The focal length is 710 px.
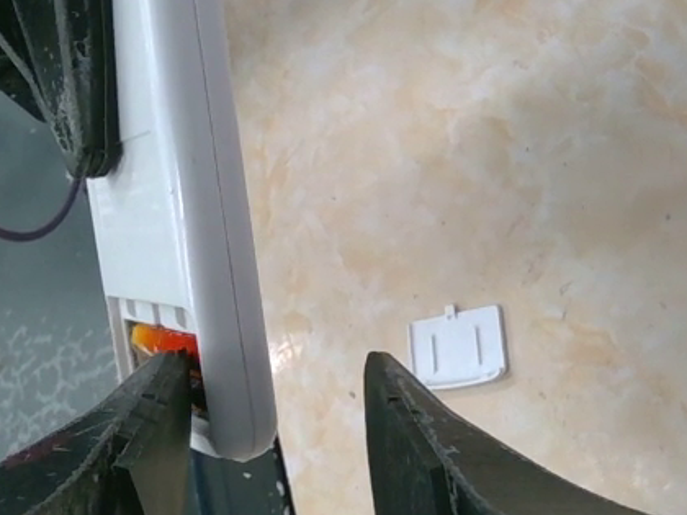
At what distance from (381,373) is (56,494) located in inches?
2.68

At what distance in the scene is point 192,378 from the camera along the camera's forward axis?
139 millimetres

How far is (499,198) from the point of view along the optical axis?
0.342 meters

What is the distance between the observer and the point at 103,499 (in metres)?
0.081

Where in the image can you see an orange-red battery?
(161,340)

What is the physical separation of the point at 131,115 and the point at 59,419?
0.455 meters

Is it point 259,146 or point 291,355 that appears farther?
point 259,146

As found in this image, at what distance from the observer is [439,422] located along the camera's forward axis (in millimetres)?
104

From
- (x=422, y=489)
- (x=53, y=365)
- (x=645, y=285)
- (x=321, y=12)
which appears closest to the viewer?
(x=422, y=489)

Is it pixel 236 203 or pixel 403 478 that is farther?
pixel 236 203

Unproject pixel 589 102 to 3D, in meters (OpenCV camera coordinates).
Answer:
(0.109, -0.069, 0.325)

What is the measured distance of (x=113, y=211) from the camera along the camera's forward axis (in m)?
0.153

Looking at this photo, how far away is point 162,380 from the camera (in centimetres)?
12.1

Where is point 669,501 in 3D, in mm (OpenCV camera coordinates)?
(121, 91, 269)

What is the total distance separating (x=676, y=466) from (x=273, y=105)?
0.309 meters

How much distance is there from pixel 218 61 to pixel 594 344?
0.223 m

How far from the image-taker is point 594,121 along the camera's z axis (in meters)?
0.322

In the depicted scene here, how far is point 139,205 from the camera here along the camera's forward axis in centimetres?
14.1
